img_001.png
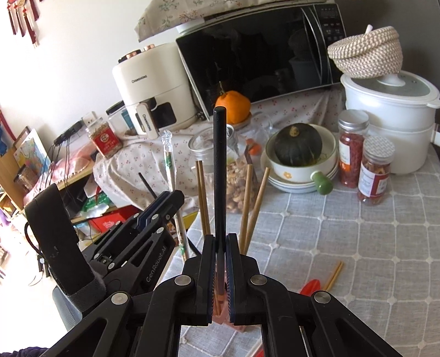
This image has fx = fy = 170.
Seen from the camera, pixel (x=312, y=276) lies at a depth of 26.9 centimetres.
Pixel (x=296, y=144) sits 36.2 centimetres from the camera.
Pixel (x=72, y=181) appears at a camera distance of 74.1 centimetres.
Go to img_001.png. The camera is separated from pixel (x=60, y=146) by 84.2 centimetres.
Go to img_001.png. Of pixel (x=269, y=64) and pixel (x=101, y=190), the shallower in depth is pixel (x=269, y=64).
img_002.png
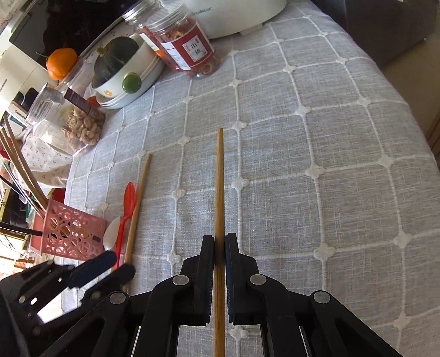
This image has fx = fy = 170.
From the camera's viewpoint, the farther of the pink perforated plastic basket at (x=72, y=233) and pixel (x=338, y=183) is the pink perforated plastic basket at (x=72, y=233).
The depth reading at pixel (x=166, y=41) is 21.3 centimetres.
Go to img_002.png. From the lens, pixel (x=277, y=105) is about 21.0 centimetres away.
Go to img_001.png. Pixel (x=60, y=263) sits 8.6 centimetres from the camera.
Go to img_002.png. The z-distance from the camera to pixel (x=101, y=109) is 38.9 centimetres.
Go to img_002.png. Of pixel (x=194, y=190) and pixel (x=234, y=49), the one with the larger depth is pixel (x=234, y=49).
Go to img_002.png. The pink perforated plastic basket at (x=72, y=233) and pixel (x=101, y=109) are 30.9 centimetres apart.
